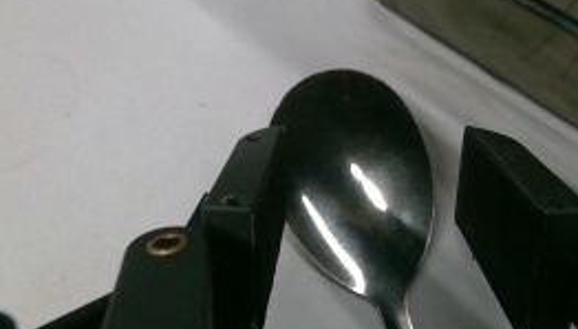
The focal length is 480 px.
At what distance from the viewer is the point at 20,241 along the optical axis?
132mm

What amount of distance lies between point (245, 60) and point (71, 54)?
0.058 meters

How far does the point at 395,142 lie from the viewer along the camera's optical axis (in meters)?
0.097

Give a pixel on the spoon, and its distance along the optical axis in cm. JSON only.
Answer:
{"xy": [360, 184], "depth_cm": 9.6}

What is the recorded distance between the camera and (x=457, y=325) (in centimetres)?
10.0

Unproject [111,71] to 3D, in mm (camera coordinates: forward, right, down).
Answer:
(147, -53, -28)

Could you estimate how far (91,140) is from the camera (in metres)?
0.139

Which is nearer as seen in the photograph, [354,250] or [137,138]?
[354,250]

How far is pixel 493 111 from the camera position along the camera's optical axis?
0.115 m

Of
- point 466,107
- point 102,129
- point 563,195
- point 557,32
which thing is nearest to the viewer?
point 563,195

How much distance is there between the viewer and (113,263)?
12.4cm

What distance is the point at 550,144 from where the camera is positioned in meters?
0.109

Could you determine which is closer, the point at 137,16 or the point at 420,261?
the point at 420,261

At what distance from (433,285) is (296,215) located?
0.108 ft

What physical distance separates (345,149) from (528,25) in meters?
0.045

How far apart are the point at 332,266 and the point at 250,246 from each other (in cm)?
3.4

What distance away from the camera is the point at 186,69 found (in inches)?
5.55

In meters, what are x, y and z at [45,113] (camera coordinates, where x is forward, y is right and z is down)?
(0.147, -0.072, -0.015)
